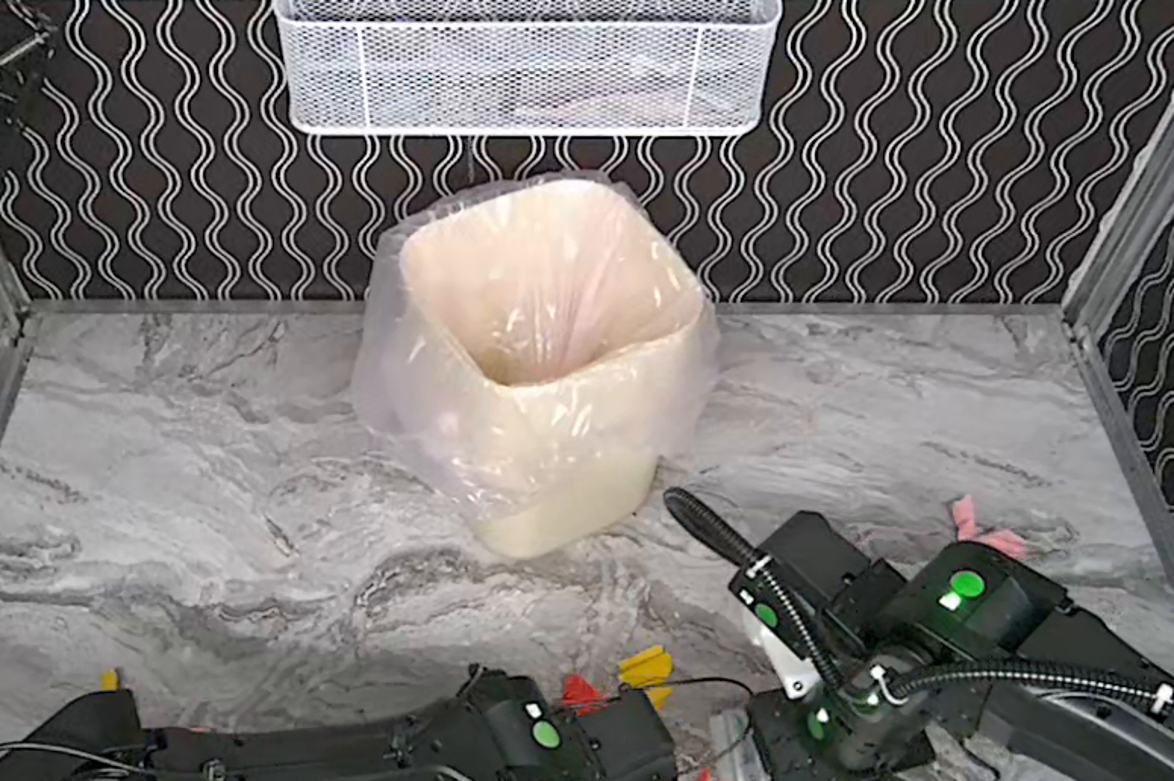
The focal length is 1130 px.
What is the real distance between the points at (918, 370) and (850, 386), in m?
0.07
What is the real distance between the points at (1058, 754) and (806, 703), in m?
0.18
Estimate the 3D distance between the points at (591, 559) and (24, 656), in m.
0.51
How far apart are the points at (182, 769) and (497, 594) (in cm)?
55.5
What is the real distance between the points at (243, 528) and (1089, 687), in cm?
74.0
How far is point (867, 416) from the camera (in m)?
1.14
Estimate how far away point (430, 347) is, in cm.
85.0
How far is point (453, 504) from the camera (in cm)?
89.1
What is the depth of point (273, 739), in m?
0.51
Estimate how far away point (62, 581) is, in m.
1.02
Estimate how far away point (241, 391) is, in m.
1.16
